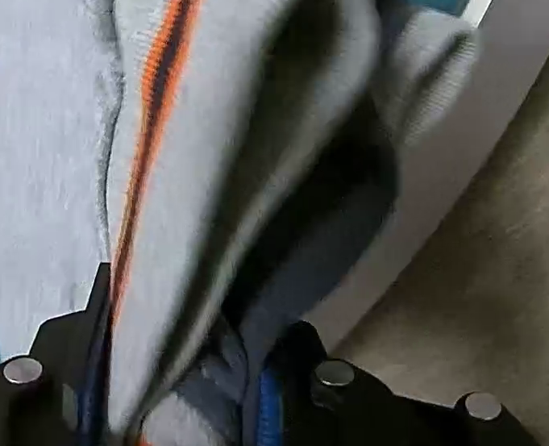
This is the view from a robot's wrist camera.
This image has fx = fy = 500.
Between the point at x=390, y=445 and the point at x=177, y=371, the one more in the foreground is the point at x=390, y=445.
The point at x=234, y=369 lies at roughly 0.090m from the camera.
The image puts the point at x=37, y=424 at a depth of 0.069m.
From the viewpoint of this photo, the point at x=263, y=414 is 0.077m away.
The camera depth at the point at x=229, y=347 is 0.093m.
